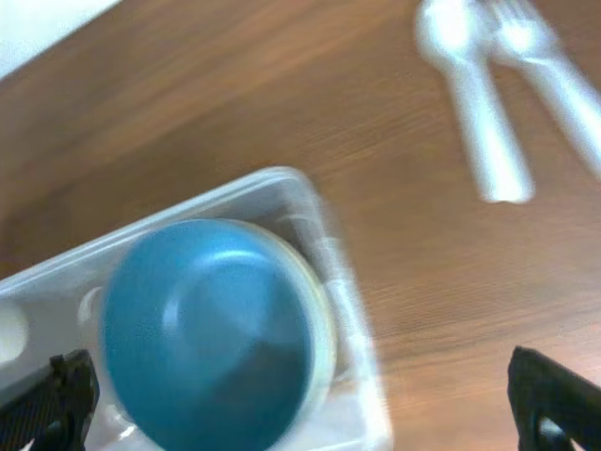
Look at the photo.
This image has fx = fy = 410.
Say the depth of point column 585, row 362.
Depth: 289 mm.

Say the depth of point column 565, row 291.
Depth: 292 mm.

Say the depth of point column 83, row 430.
Depth: 90 mm.

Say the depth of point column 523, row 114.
Depth: 298 mm.

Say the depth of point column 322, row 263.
Depth: 341 mm.

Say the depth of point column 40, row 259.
Depth: 437 mm.

